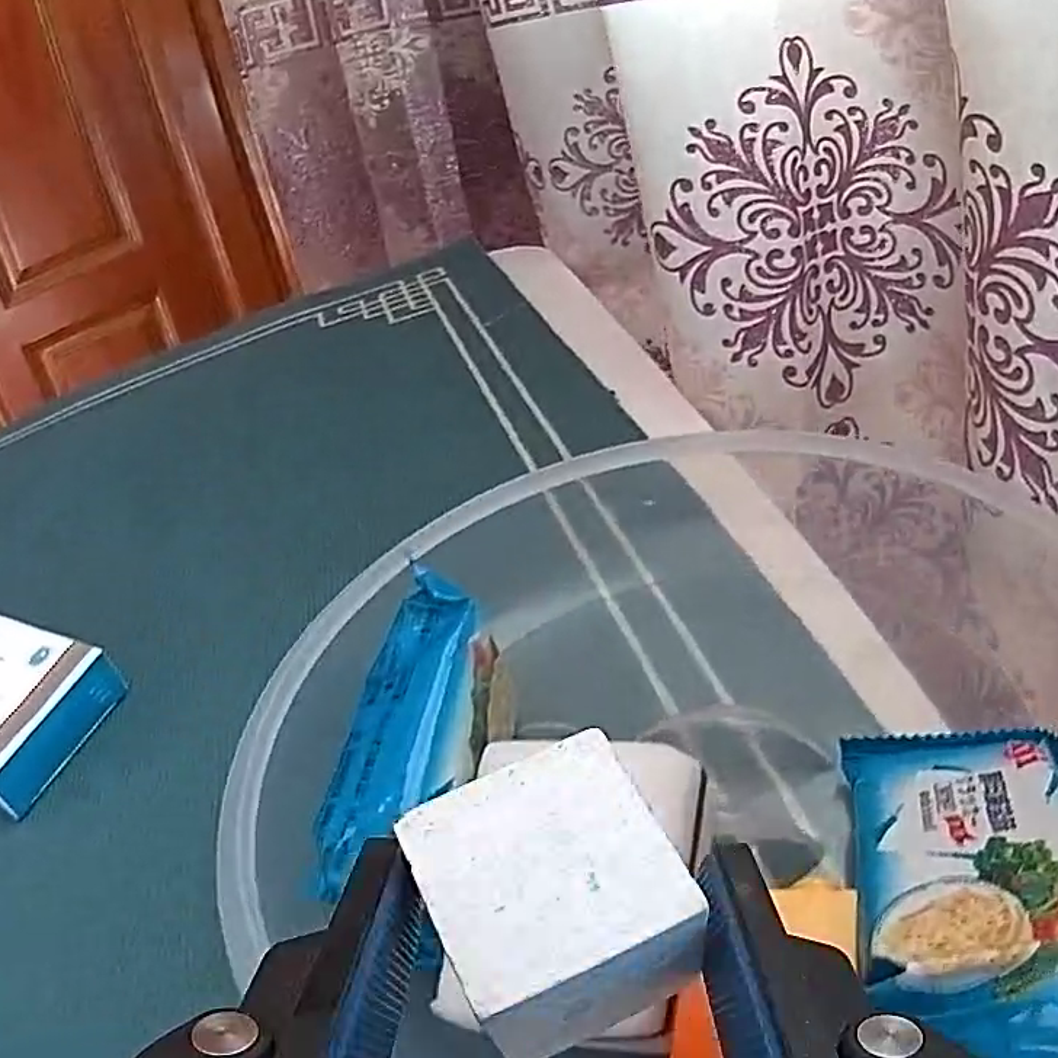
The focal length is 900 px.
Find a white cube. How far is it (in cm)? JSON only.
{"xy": [568, 914], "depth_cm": 10.3}
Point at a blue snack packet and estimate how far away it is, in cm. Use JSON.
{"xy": [988, 927], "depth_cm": 12.7}
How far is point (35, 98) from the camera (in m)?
0.760
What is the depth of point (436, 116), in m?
0.513
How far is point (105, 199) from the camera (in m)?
0.862
